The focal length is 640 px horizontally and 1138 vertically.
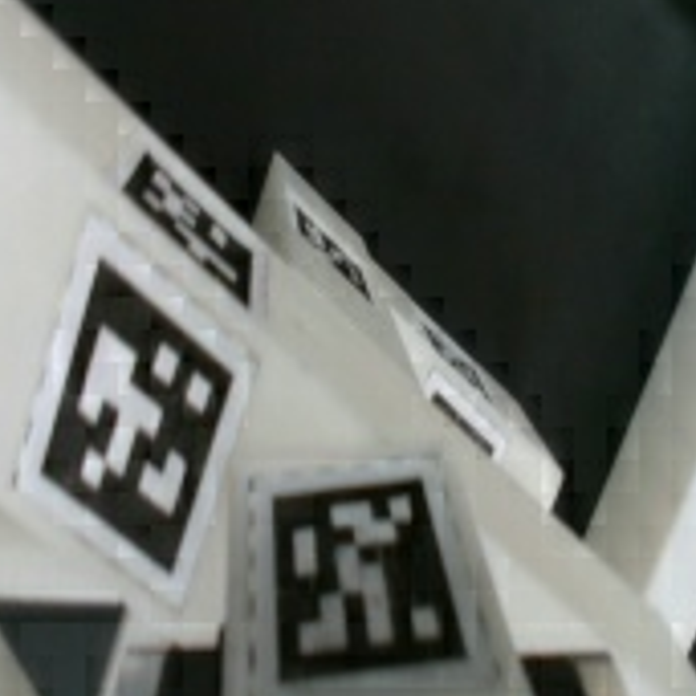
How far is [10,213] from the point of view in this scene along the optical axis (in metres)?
0.085

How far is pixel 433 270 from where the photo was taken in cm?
19.5

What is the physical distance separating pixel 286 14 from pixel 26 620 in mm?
132

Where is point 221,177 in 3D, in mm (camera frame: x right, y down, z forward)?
(-36, -27, 181)

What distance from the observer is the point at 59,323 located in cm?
8.7

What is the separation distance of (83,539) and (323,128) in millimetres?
108

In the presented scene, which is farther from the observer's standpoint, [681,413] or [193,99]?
[681,413]

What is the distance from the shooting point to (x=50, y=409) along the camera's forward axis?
89 mm

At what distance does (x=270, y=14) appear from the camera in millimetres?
175

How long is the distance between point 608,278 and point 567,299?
13 mm

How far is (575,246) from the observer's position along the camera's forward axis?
7.88 inches

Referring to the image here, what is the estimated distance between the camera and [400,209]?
190 millimetres

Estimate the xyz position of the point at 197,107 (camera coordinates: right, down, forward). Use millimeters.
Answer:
(-42, -37, 176)

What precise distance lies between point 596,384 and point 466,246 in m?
0.052

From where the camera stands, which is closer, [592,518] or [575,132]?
[575,132]

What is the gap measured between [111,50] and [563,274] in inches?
5.39

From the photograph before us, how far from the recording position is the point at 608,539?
0.691ft

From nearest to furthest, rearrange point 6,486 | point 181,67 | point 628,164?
point 6,486
point 181,67
point 628,164

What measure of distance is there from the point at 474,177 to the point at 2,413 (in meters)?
0.138

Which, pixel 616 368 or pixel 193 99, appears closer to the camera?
pixel 193 99

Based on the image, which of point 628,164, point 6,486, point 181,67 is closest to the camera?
point 6,486

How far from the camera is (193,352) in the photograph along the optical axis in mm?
90

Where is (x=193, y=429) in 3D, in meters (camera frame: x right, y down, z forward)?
(-0.022, 0.007, 0.092)
